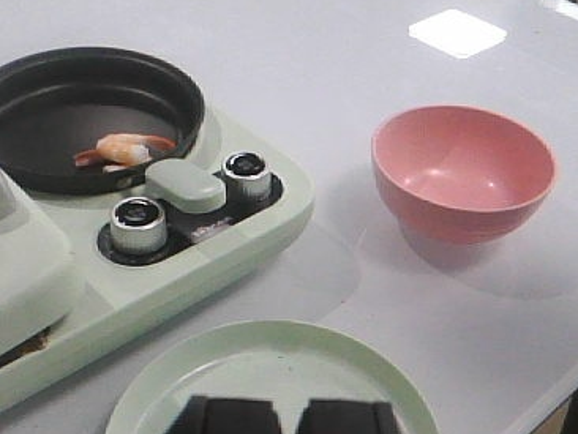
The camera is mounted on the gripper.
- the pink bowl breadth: 13.2 centimetres.
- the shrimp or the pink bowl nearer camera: The shrimp.
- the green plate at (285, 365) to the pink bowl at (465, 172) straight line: 23.8 centimetres.
